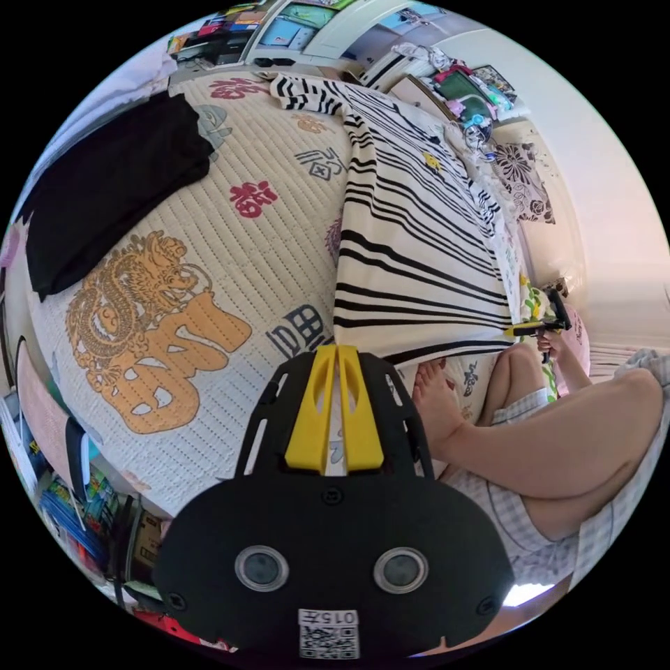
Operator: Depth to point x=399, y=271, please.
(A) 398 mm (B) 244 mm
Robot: B
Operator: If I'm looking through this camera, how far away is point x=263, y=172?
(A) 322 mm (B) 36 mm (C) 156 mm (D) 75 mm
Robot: C
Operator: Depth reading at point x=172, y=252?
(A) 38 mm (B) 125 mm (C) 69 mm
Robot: B
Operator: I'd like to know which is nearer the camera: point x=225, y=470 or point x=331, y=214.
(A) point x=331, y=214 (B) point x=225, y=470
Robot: B
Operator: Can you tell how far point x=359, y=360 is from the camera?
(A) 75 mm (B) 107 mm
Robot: B
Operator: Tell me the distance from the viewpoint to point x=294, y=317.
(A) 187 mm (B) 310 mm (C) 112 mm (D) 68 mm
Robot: A
